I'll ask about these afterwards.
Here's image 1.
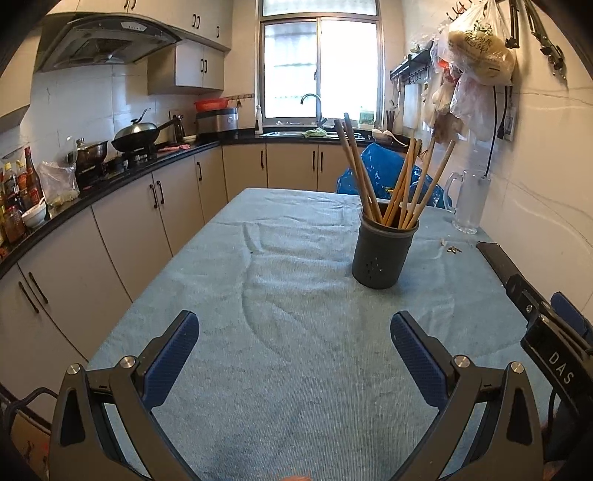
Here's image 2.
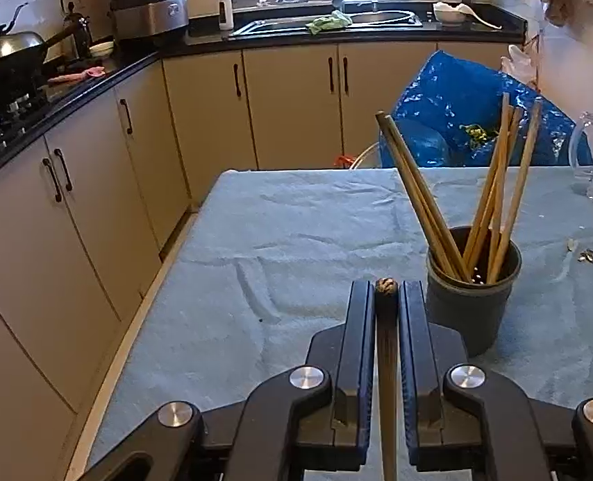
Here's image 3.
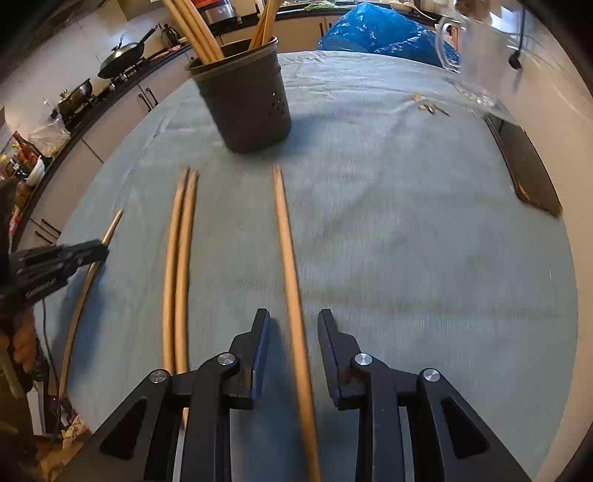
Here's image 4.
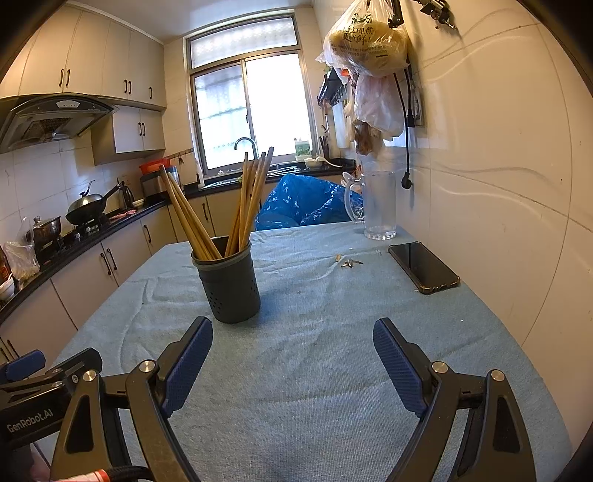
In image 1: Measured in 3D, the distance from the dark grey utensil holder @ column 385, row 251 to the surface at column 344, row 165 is 133.6 cm.
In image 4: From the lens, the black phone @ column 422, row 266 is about 35.0 cm away.
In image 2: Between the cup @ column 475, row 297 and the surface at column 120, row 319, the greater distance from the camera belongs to the surface at column 120, row 319.
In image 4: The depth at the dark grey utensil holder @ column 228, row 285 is 27.5 cm.
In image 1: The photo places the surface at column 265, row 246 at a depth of 39.8 cm.
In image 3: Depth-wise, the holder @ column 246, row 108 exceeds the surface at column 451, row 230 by 2.2 cm.
